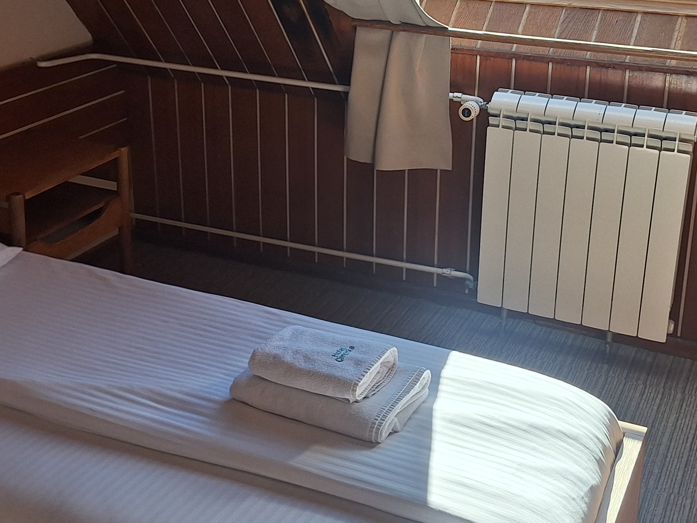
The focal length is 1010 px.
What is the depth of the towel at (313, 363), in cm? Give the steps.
Edge pixels: (259, 345), (389, 377)
Actual size ≈ 24.8 cm
Apparent size = √((389 - 259)² + (377 - 345)²) = 134 px
Distance from the camera = focal length × actual size / apparent size = 1010 × 24.8 / 134 = 186.9 cm
